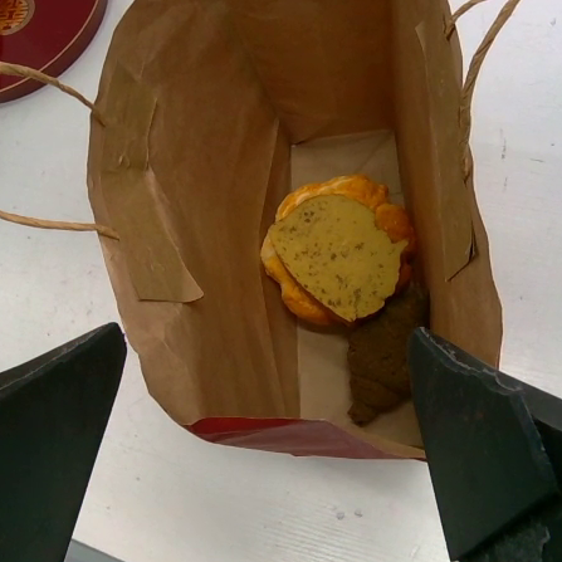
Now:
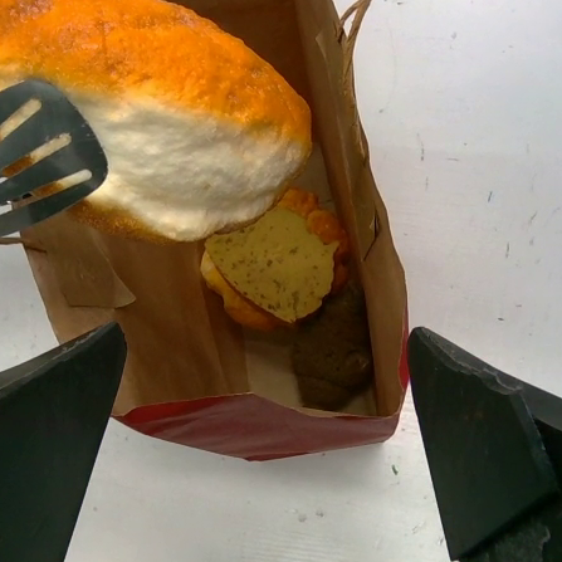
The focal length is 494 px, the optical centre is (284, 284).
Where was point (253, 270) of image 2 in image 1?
[316, 263]
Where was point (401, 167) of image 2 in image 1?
[479, 165]
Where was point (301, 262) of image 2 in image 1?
[365, 258]
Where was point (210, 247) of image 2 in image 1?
[273, 233]
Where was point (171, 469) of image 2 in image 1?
[214, 450]
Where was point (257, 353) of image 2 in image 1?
[309, 345]
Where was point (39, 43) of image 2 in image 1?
moved
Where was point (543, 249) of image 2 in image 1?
out of view
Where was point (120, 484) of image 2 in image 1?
[163, 458]
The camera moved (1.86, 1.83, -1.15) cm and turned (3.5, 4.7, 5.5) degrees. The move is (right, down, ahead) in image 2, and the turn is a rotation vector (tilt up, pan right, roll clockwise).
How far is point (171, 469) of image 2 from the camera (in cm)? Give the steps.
Same point in image 1: (214, 450)
Lens distortion: small
Corrected for the turn = (214, 450) rotated by (-3.5, -4.7, -5.5) degrees = (188, 495)
Shift in y = 495 - 469 = 26 px
Pixels from centre = 495 - 284 = 211 px
Depth = (focal length * move down - pixels from centre * move ahead) / shift = (494 * 1.83 - 211 * (-1.15)) / 26 = (904.02 - (-242.65)) / 26 = 1146.67 / 26 = 44.1 cm
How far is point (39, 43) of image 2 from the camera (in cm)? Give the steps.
Same point in image 1: it moved, so can't triangulate
Estimated depth ≈ 16.2 cm
